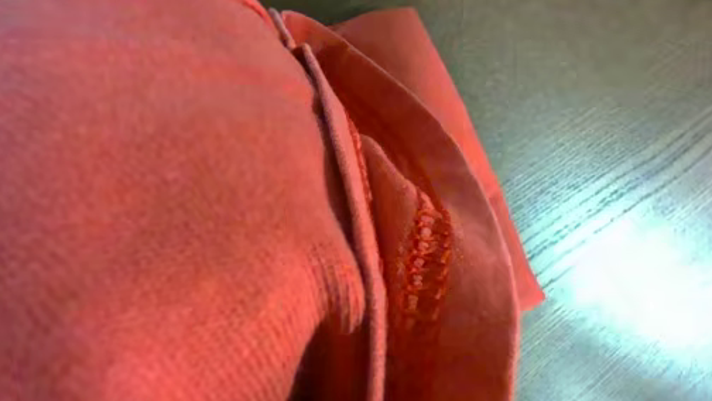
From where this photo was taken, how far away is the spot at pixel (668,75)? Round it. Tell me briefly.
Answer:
Somewhere near 0.29 metres.
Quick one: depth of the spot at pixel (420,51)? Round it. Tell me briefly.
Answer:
It's 0.24 metres away.
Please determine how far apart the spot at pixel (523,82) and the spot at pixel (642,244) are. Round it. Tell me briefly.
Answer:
Around 0.13 metres.
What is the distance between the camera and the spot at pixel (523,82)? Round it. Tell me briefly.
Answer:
I'd say 0.26 metres.
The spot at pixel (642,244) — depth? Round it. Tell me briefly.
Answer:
0.28 metres from the camera.
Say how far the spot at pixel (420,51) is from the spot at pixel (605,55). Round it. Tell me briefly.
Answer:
Best guess: 0.12 metres.
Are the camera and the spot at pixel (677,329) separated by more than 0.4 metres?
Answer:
no
